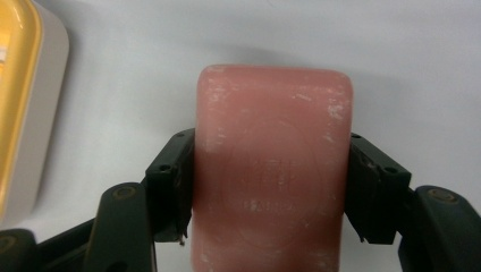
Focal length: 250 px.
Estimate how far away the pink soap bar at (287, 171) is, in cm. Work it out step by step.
True size: about 4.4 cm
Endpoints: (195, 167), (344, 174)
Size in the image = sqrt((344 - 195)^2 + (174 - 167)^2) = 149 px
Distance from the camera = focal length * true size / size in the image = 250 * 4.4 / 149 = 7.4 cm
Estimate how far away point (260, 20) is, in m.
0.148
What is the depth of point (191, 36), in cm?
15.0
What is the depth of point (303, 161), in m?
0.070
